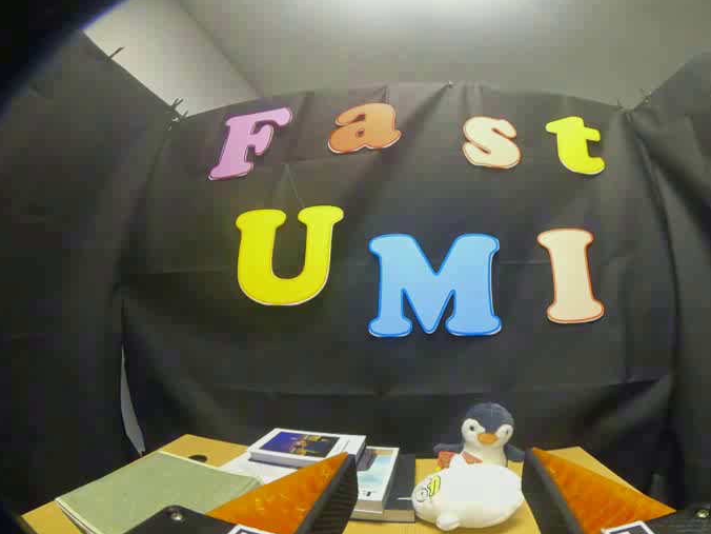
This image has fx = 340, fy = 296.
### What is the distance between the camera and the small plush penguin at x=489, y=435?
0.516 metres.

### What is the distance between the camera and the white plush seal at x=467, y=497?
0.390 metres.

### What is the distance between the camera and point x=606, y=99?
1.034 metres.

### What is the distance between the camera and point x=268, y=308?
0.988 metres.

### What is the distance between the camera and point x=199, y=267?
1.052 metres.

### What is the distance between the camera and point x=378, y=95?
1.136 metres.

